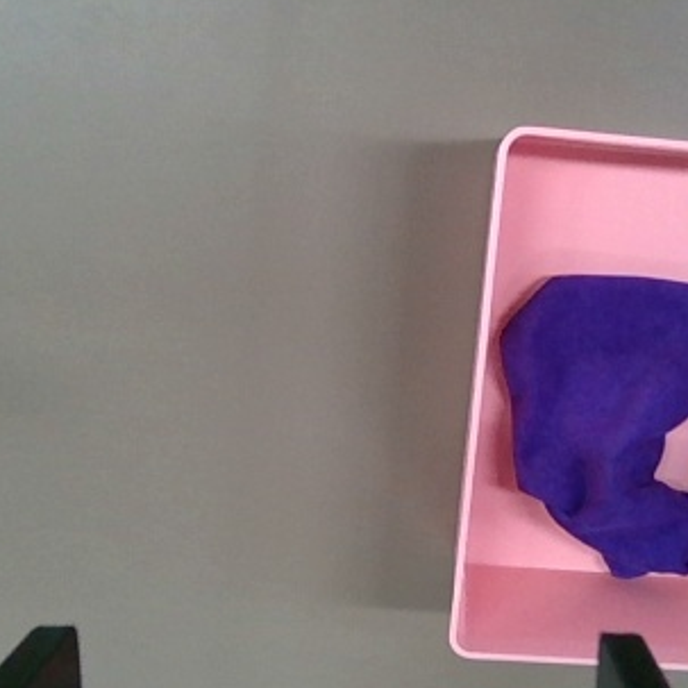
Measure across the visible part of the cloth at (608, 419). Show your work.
Physical size ≈ 17.7 cm
Edge pixels: (585, 541), (637, 278)
Size in pixels = sqrt((637 - 585)^2 + (541 - 278)^2) = 268 px
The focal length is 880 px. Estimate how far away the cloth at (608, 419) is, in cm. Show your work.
Distance from the camera = focal length * physical size / size in pixels = 880 * 17.7 / 268 = 58.1 cm
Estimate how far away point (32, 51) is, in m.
0.541
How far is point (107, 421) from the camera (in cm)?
60.3
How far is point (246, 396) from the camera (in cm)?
59.9
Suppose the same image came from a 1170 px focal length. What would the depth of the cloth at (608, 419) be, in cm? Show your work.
Distance from the camera = focal length * physical size / size in pixels = 1170 * 17.7 / 268 = 77.3 cm
